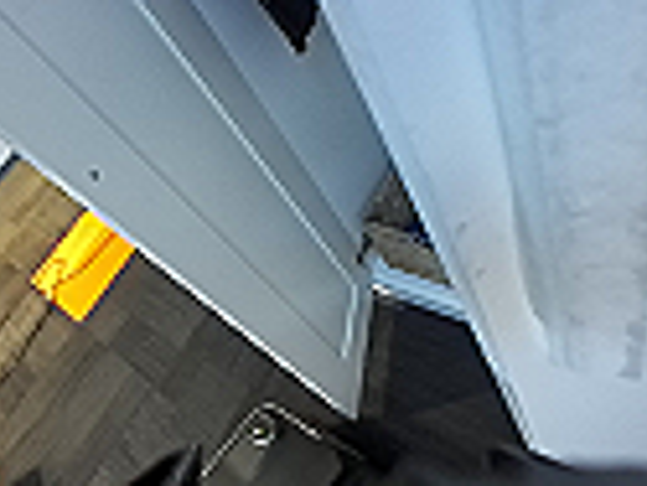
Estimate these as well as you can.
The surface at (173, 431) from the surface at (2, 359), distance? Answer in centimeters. Roughly 114.7cm in a straight line.
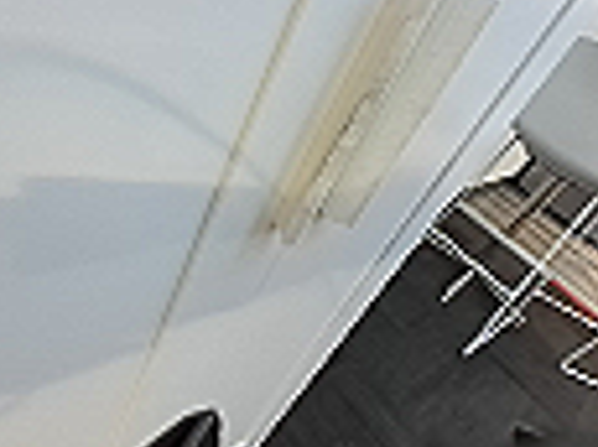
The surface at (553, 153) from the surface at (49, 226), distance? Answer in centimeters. Roughly 171.2cm in a straight line.
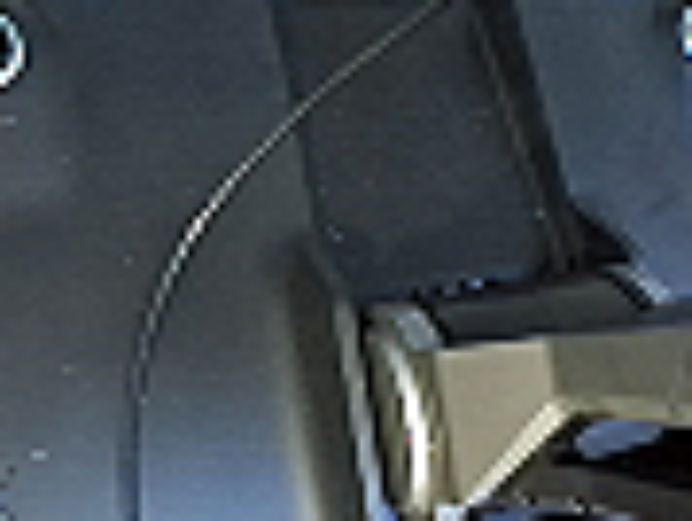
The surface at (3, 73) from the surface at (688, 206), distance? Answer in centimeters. Roughly 48.6cm in a straight line.
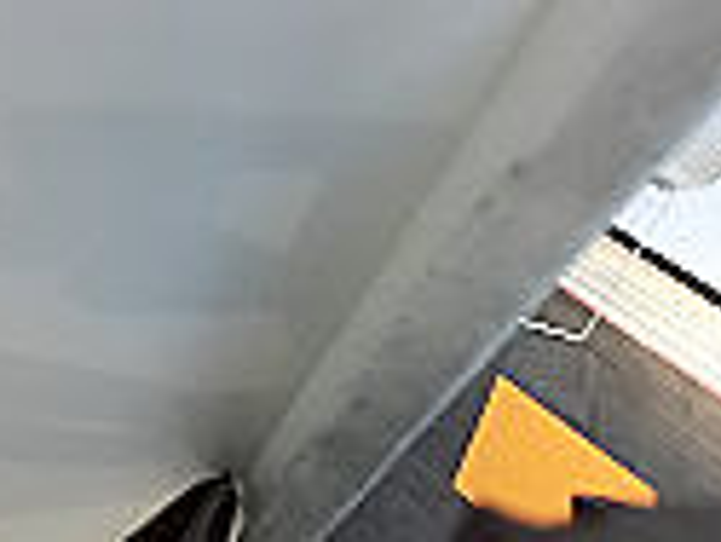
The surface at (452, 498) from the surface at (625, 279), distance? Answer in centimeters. Roughly 235.1cm in a straight line.
